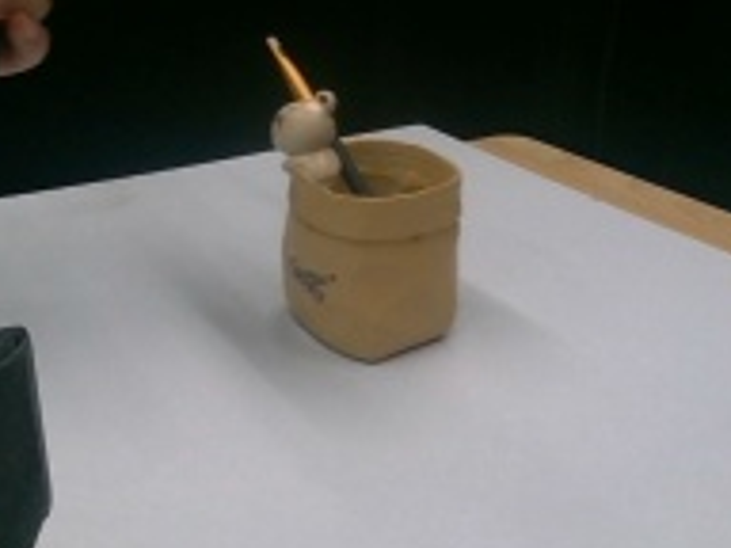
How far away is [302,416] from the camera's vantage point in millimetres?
323

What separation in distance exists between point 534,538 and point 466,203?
29.5 cm

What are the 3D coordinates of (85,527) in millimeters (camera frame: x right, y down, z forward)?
(-91, 82, 266)

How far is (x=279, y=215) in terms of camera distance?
1.673 feet

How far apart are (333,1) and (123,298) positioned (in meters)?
0.863

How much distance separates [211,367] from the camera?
35.5 cm

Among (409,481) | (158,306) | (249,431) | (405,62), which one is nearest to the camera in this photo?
(409,481)

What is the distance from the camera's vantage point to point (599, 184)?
24.38 inches

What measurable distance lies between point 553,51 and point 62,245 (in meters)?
1.209

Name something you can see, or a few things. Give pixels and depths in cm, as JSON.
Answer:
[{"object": "cup", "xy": [375, 249], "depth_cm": 33.6}]

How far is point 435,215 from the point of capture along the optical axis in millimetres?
338

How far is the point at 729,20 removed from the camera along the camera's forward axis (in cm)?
133.4

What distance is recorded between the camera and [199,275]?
0.433 meters

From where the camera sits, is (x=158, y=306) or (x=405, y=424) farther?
(x=158, y=306)

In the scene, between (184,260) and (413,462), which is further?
(184,260)

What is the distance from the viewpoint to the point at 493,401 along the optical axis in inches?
13.12

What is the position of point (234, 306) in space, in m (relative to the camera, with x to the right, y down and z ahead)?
(-0.064, 0.016, 0.404)

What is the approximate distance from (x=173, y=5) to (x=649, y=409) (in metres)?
0.877
